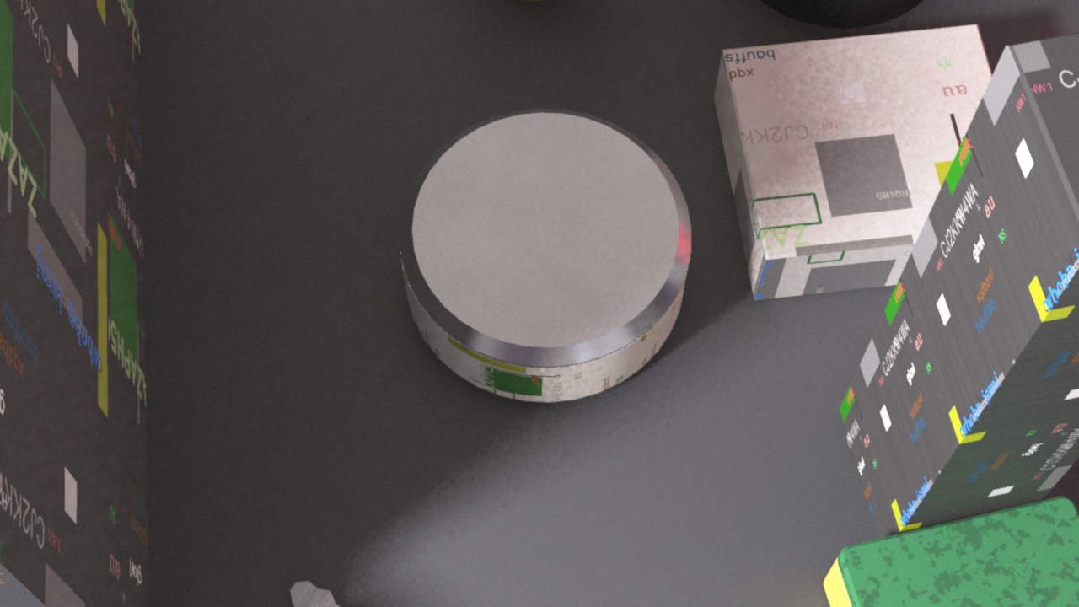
Between the box near [843, 150] and the spot at pixel [13, 277], what's the distance? 0.248 m
Between the spot at pixel [549, 222] and the can near [544, 255], what's the distance? 0.011 m
Between the spot at pixel [837, 109] and the spot at pixel [130, 211], what's the distance? 0.216 m
Between the spot at pixel [901, 138] and the spot at pixel [521, 479], what's the distance? 0.153 m
